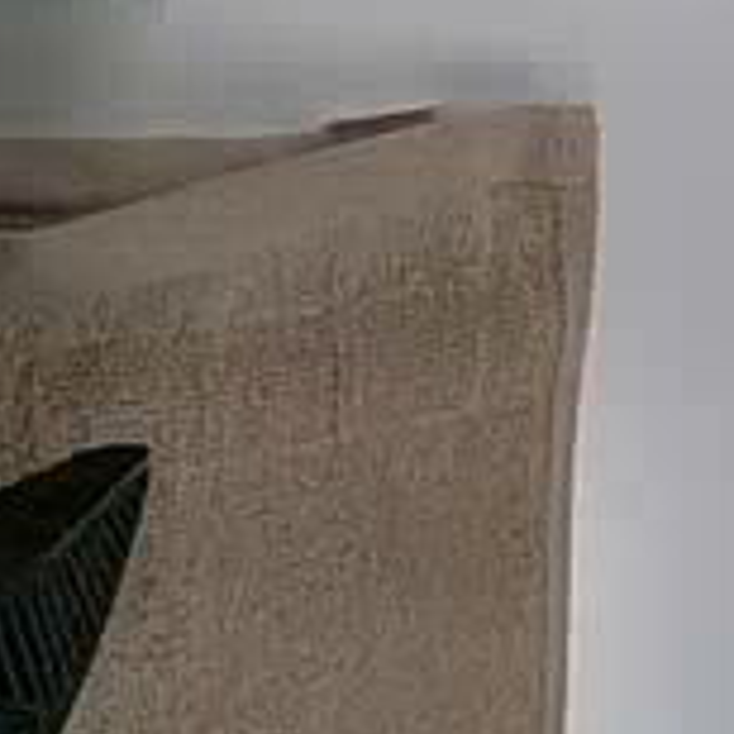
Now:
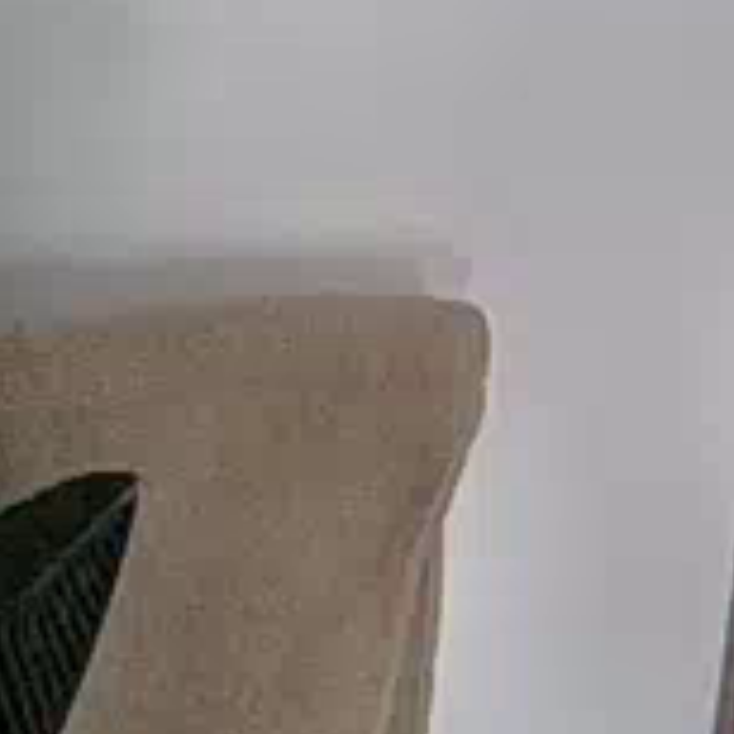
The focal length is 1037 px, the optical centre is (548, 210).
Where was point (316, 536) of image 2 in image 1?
out of view
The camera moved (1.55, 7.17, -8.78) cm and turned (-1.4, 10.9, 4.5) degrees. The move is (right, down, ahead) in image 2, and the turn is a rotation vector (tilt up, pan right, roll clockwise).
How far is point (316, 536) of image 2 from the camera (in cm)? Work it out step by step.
Match in image 1: out of view, so can't triangulate
Depth by eye ≈ 35.1 cm
